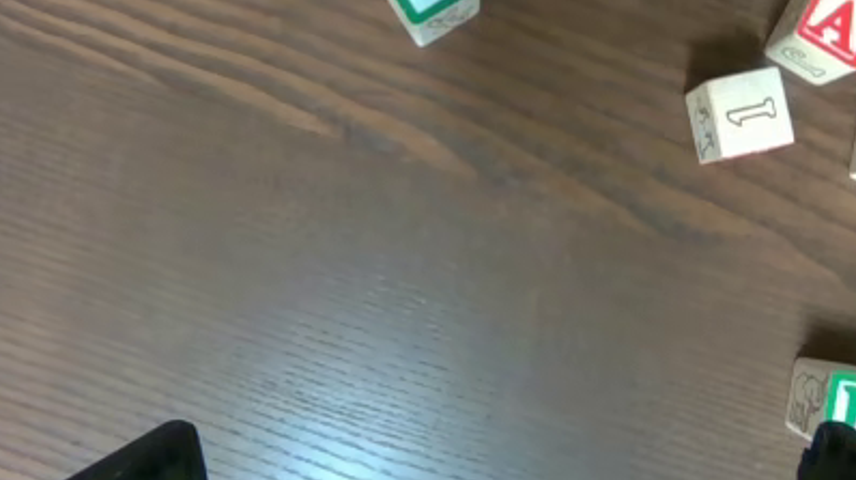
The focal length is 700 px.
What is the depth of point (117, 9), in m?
0.29
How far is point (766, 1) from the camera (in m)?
0.30
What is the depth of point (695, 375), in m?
0.29
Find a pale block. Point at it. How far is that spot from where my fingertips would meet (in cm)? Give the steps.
Where the fingertips would meet: at (490, 463), depth ≈ 9.5 cm
Pale block: at (738, 106), depth ≈ 26.4 cm
Forward = object depth - fingertip depth = 26.4 - 9.5 = 16.9 cm
Right of the fingertips ≈ 9.2 cm
Down from the fingertips ≈ -7.5 cm
Distance = √(forward² + right² + down²) = √(16.9² + 9.2² + (-7.5)²) = 20.7 cm
